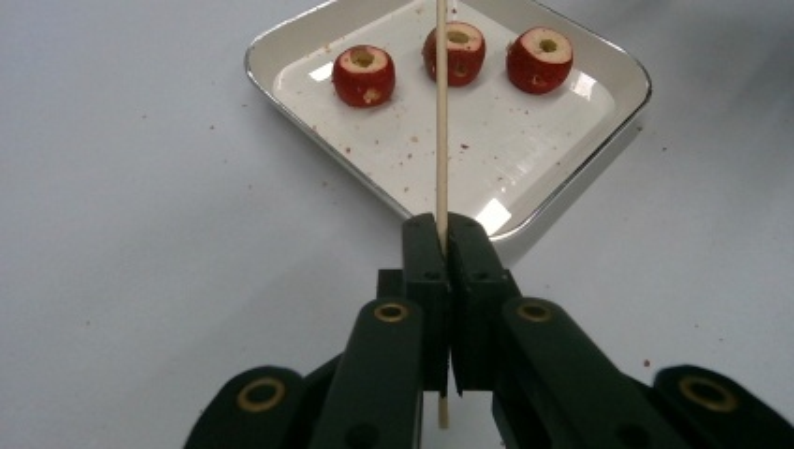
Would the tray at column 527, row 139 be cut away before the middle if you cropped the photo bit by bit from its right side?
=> Yes
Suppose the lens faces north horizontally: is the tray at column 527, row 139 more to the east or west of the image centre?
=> East
